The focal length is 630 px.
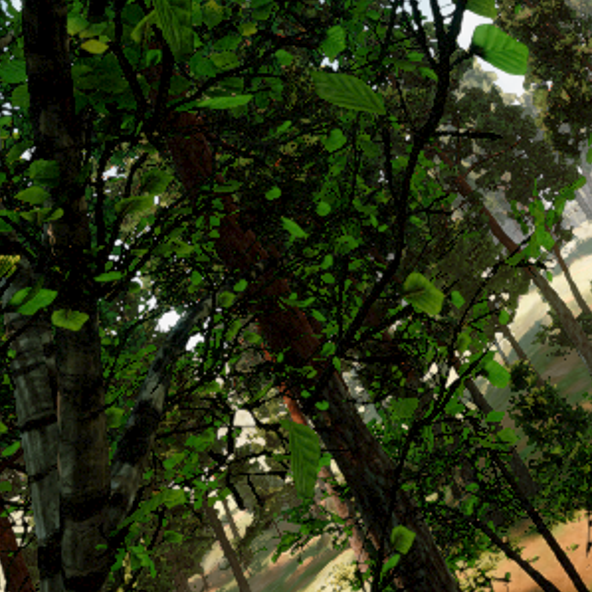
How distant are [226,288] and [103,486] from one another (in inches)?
129

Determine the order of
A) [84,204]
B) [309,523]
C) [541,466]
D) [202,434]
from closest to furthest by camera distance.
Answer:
[84,204], [202,434], [309,523], [541,466]

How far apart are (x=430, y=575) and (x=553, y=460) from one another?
1880 cm

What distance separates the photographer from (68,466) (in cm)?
365

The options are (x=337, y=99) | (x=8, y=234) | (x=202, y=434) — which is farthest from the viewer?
(x=202, y=434)

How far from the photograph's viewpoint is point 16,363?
4.48 metres

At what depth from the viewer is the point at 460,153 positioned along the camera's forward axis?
141 ft

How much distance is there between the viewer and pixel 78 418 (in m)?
3.55

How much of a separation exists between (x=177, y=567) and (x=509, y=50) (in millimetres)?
57404

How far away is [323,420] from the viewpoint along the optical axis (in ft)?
33.4

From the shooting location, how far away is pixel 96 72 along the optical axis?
3.03 m

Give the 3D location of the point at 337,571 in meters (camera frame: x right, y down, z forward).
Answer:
(2.70, 14.39, 37.06)

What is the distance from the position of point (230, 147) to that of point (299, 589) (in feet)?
115

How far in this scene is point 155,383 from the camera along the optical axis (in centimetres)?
568

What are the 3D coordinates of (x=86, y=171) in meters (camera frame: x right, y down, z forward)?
(-0.67, -0.43, 2.23)

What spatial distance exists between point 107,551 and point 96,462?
0.50 m

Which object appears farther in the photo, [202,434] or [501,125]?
[501,125]

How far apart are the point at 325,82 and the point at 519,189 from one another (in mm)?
51755

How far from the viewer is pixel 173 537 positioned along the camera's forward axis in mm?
7019

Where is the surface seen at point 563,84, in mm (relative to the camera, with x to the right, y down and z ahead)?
(14564, -11540, 31296)

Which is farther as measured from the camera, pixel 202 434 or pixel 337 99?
pixel 202 434

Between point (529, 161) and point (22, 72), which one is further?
point (529, 161)

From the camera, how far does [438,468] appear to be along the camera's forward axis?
55.6 feet
